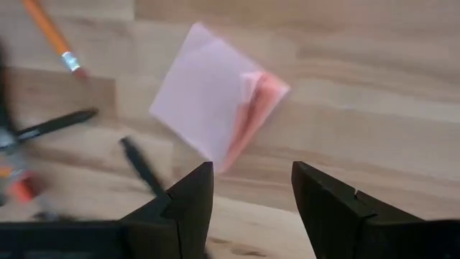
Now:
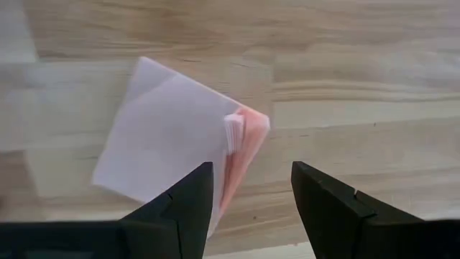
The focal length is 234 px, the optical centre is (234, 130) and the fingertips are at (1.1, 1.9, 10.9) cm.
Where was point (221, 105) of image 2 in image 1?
[244, 67]
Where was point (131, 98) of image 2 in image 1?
[182, 55]
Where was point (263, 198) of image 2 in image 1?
[272, 161]
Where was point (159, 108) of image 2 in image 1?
[200, 64]
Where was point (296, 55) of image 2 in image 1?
[320, 38]
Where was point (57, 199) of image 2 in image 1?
[127, 118]
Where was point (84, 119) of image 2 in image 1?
[153, 65]
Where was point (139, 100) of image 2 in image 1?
[188, 57]
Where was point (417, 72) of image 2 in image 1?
out of view
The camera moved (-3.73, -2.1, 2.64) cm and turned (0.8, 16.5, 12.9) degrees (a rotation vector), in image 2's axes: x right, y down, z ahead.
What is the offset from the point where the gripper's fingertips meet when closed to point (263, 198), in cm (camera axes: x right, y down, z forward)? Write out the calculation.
Match in image 1: (272, 161)
Lens distortion: small
With the camera's turn undone = (272, 161) rotated by (-0.8, -16.5, -12.9) degrees = (211, 162)
Shift in x = 211 − 263 = -52 px
Pixels from centre = 211 − 234 = -23 px
Depth = (focal length × move right − pixels from centre × move ahead) / shift = (234 × (-3.73) − (-23) × 2.64) / (-52) = (-872.82 − (-60.72)) / (-52) = -812.1 / (-52) = 15.6 cm
Right of the camera = (x − centre x) × depth / focal length = (263 − 234) × 15.6 / 234 = 1.9 cm
Down from the camera = (y − centre y) × depth / focal length = (198 − 130) × 15.6 / 234 = 4.5 cm
Offset = (right, down, depth) − fingertips = (1.9, 4.5, 15.6) − (1.1, 1.9, 10.9) = (0.8, 2.6, 4.7) cm
If I closed now, would that point be between the fingertips? no
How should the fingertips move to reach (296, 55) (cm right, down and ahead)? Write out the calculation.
Match in image 1: (320, 38)
Lens distortion: small
With the camera's turn undone = (320, 38) rotated by (-0.8, -16.5, -12.9) degrees = (229, 37)
Shift in x = 229 − 296 = -67 px
Pixels from centre = 229 − 234 = -5 px
Depth = (focal length × move right − pixels from centre × move ahead) / shift = (234 × (-3.73) − (-5) × 2.64) / (-67) = (-872.82 − (-13.2)) / (-67) = -859.62 / (-67) = 12.8 cm
Right of the camera = (x − centre x) × depth / focal length = (296 − 234) × 12.8 / 234 = 3.4 cm
Down from the camera = (y − centre y) × depth / focal length = (55 − 130) × 12.8 / 234 = -4.1 cm
Offset = (right, down, depth) − fingertips = (3.4, -4.1, 12.8) − (1.1, 1.9, 10.9) = (2.3, -6.0, 1.9) cm
If I closed now, would that point be between the fingertips? no
